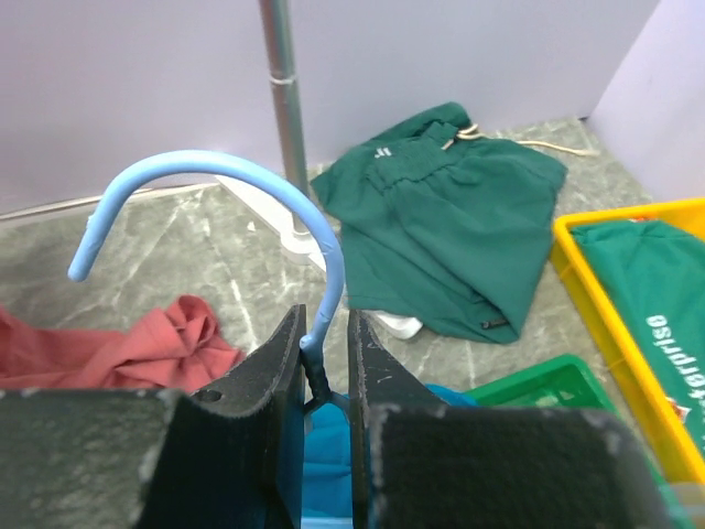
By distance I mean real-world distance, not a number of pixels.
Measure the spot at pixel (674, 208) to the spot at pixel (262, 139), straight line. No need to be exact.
Roughly 22 in.
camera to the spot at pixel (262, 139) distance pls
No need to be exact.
Approximately 24 in.
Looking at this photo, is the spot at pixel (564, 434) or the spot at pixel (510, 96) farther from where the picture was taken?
The spot at pixel (510, 96), by depth.
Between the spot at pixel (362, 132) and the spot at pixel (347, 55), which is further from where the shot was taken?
Looks like the spot at pixel (362, 132).
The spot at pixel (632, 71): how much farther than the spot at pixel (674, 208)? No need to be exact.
I'd say 4 in.
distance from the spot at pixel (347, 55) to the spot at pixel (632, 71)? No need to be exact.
Straight line: 19 in.
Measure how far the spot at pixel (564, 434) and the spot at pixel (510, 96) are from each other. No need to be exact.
It comes to 30 in.
